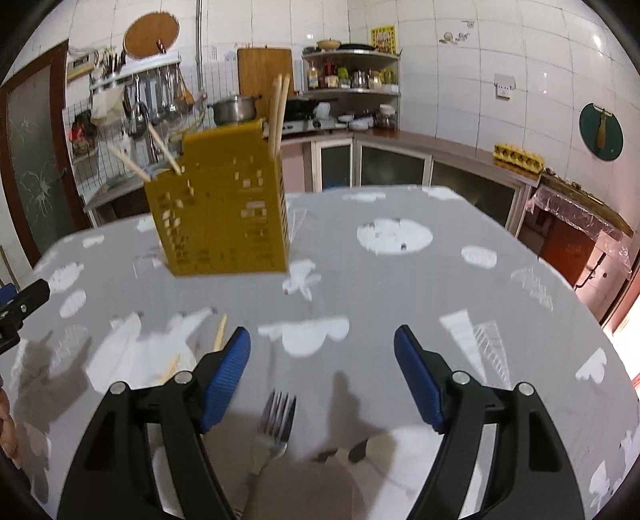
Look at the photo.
What distance is there between the holder @ (222,204) and the fork @ (276,424)? Report lengths in centimetres. Return JSON. -> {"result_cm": 20}
For this image, determine the depth of the holder @ (222,204). Report lengths in centimetres. Return JSON. -> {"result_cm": 23}
Say the depth of the fork @ (276,424). Report lengths in centimetres. Return JSON. -> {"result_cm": 14}
how about the surface at (349,394), is it farther than 8 cm from the camera
Return JSON. -> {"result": true}
What's the distance to the surface at (143,260) from the camera position? Report lengths in centimetres. Return JSON. -> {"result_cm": 31}
Straight-line distance, the surface at (509,127) to the surface at (285,413)? Report lengths in centimetres. Return JSON. -> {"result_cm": 177}
The surface at (178,217) is less than 50 cm from camera, true? Return JSON. -> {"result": true}
By what amount is the surface at (509,127) deeper than the surface at (500,239)? Report lengths in centimetres. Return JSON. -> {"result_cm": 70}
